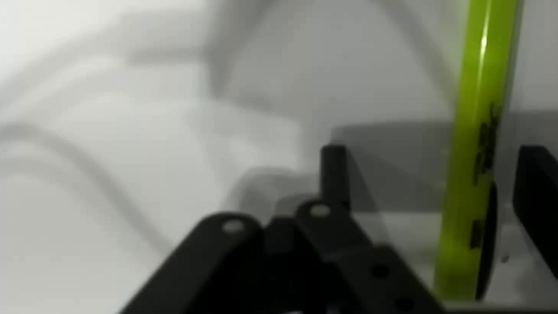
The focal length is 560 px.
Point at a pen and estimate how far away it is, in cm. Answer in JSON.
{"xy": [489, 47], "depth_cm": 14.7}
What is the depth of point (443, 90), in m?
0.158
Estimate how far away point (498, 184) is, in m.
0.167
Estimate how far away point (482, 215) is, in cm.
15.9
